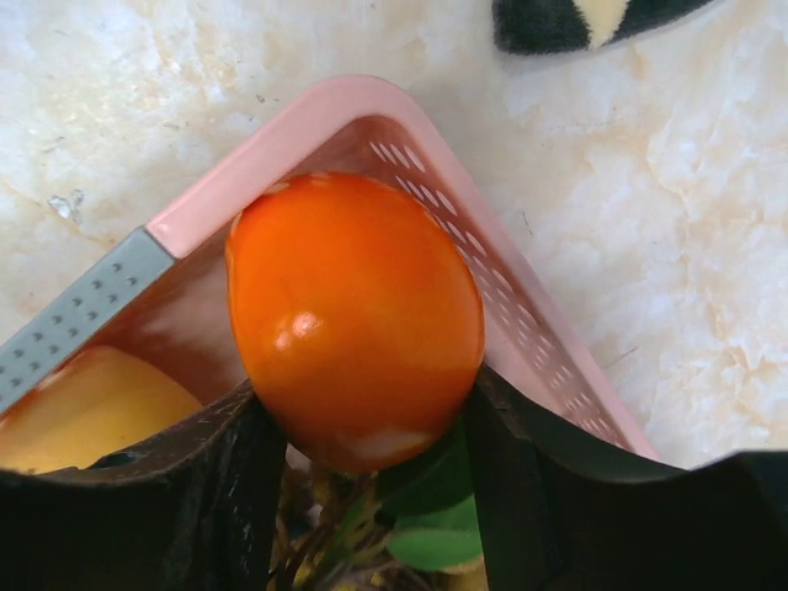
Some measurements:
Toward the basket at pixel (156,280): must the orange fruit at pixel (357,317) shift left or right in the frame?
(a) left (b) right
a
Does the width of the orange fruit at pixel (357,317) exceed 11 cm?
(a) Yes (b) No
b
